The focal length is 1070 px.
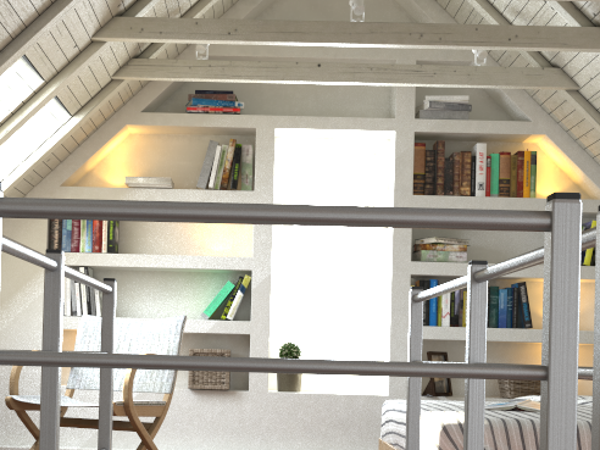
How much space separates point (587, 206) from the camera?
5477 mm

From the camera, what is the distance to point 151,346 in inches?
172

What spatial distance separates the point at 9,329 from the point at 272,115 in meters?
1.75

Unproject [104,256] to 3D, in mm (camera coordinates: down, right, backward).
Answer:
(158, -982, -5346)

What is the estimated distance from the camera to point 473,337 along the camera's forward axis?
202cm

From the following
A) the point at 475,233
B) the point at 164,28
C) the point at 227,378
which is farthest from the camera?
the point at 475,233

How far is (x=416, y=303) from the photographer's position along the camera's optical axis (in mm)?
2800

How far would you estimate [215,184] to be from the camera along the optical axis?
17.8 ft

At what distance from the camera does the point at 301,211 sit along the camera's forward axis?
1202 mm

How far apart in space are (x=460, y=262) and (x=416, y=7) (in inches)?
51.4

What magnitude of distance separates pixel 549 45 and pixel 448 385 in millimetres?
1811

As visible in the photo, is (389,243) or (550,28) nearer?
(550,28)

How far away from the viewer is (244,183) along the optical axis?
5.45 metres

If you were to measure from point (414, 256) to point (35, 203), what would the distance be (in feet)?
14.8

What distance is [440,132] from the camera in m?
5.50

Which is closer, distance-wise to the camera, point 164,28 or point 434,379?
point 164,28

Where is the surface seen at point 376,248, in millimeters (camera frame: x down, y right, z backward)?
(125, 396, -5665)

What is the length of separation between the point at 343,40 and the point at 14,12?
1358mm

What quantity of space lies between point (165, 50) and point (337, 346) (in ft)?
5.81

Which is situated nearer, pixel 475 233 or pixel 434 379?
pixel 434 379

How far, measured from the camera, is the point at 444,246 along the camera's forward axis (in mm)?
5439

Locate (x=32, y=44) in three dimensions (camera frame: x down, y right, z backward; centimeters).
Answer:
(-63, -94, -379)

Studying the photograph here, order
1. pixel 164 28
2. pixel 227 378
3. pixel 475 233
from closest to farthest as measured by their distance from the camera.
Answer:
pixel 164 28 < pixel 227 378 < pixel 475 233
